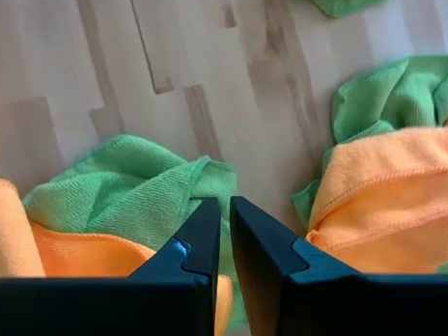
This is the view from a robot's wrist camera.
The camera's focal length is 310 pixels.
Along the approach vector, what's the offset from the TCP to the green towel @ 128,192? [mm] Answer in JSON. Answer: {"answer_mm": 114}
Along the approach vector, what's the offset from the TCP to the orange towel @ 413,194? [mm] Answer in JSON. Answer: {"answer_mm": 120}
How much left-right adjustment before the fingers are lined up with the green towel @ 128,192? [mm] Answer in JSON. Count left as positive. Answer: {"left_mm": 64}
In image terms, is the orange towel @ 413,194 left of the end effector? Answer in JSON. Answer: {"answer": false}
